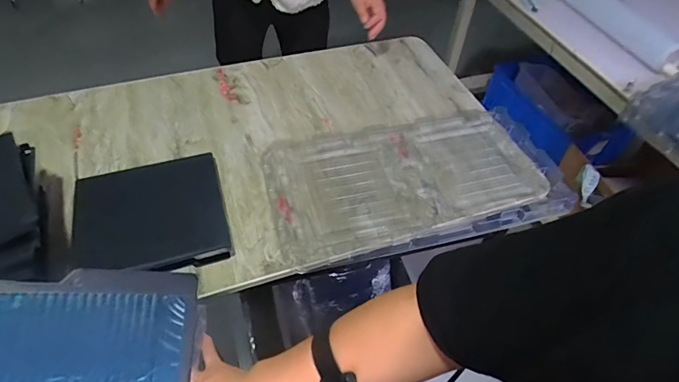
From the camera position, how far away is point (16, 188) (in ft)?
1.971

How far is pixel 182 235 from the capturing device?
2.329 ft

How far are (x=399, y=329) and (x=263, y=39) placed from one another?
105.5 centimetres

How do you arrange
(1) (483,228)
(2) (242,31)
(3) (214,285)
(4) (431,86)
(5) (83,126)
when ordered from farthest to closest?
1. (2) (242,31)
2. (4) (431,86)
3. (5) (83,126)
4. (1) (483,228)
5. (3) (214,285)

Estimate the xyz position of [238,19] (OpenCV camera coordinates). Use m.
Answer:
(-0.273, -0.462, 1.143)

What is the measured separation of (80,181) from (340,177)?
46.4cm

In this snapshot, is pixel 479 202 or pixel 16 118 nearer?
pixel 479 202

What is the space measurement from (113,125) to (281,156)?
343mm

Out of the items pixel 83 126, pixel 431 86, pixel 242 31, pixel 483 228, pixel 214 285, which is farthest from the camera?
pixel 242 31

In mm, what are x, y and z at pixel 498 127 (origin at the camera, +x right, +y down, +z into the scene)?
(353, -141, 940)

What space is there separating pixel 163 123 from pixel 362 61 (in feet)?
1.653

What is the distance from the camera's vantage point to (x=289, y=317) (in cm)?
126.6

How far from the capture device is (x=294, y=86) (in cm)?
98.4

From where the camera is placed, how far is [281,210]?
29.88 inches

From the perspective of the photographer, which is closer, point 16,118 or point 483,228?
point 483,228

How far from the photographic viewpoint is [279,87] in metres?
0.977

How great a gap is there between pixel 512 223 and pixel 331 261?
0.335m

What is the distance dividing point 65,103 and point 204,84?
0.287 metres

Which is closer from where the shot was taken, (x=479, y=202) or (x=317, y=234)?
(x=317, y=234)

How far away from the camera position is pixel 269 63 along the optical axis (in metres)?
1.033

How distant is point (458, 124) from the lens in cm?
92.3

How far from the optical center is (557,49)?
154.9cm

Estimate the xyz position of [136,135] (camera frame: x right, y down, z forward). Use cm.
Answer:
(-39.7, -10.8, 82.8)
